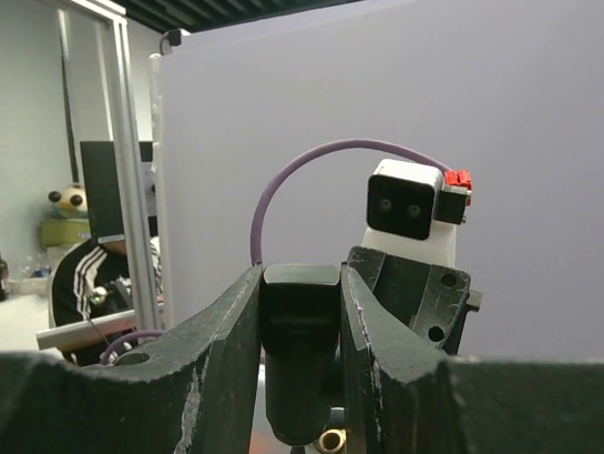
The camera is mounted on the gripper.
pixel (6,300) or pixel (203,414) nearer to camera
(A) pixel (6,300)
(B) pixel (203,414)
B
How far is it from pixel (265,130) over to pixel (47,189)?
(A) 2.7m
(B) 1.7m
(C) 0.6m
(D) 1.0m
A
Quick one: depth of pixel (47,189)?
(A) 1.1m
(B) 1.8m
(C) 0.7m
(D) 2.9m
D
